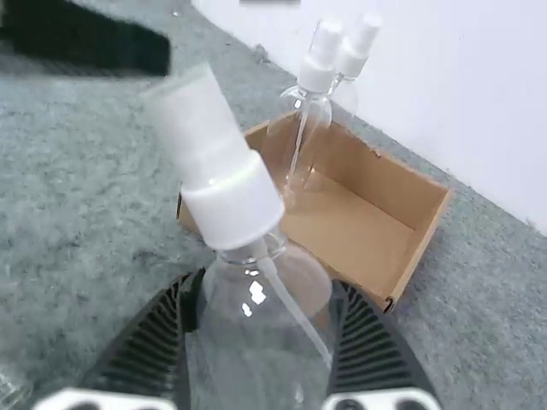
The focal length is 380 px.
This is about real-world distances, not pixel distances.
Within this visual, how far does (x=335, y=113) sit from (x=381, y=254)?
12.5 cm

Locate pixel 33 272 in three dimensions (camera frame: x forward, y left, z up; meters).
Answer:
(0.224, 0.144, -0.039)

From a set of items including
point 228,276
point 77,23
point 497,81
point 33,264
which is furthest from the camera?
point 497,81

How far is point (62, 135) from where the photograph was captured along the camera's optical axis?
31.6cm

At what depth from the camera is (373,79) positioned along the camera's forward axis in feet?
1.582

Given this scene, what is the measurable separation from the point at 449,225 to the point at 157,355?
0.355 metres

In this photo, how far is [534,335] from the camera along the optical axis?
30.9 cm

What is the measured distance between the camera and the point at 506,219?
424 millimetres

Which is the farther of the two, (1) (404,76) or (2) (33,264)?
(1) (404,76)

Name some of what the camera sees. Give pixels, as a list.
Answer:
- clear bottle [252, 299]

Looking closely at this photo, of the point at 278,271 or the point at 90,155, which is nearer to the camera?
the point at 278,271

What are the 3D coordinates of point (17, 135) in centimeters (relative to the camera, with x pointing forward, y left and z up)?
(30.1, 20.6, 5.5)

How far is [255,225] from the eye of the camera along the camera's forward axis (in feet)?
0.323

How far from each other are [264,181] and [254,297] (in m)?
0.034

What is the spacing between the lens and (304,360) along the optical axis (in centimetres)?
11.2

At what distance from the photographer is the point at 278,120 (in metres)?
0.293

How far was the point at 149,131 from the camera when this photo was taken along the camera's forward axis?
352 millimetres

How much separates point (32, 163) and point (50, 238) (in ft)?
0.249
